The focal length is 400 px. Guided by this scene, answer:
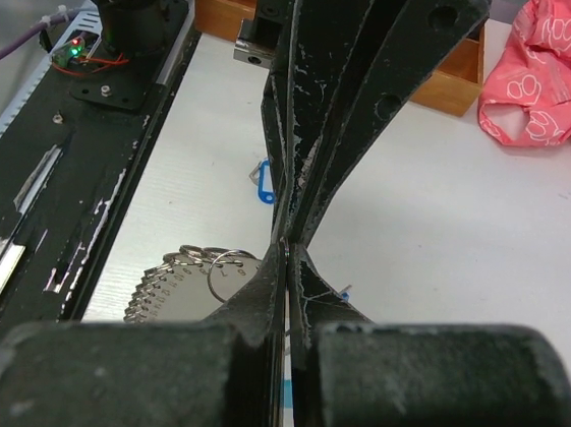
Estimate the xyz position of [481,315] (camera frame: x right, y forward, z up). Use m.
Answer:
(0.174, 0.347, -0.090)

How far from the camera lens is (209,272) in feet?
0.580

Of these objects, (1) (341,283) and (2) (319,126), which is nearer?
(2) (319,126)

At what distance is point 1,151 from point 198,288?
0.917 ft

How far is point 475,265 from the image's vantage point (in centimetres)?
37.2

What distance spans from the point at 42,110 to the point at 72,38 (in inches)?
4.63

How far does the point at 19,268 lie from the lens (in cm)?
30.5

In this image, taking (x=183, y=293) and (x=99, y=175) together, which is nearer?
(x=183, y=293)

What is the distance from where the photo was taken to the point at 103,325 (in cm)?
3.5

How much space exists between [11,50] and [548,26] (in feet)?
2.024

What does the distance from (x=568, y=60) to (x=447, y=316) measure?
406mm

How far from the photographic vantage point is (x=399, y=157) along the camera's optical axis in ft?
1.402

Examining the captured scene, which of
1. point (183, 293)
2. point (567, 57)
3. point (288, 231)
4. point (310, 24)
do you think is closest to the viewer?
point (310, 24)

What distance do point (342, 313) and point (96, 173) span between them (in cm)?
33.2

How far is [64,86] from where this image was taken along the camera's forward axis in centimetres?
39.8

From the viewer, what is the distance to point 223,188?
0.373 metres

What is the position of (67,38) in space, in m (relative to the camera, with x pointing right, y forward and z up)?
(-0.244, 0.442, 0.197)

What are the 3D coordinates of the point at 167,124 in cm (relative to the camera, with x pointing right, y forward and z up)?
(-11.9, 40.2, 9.0)

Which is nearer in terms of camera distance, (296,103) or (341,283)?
(296,103)

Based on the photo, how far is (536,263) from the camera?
0.384m

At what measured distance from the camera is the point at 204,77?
44.4 cm

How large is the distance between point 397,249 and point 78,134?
317mm

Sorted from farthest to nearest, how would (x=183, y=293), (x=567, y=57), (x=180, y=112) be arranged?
(x=567, y=57) > (x=180, y=112) > (x=183, y=293)
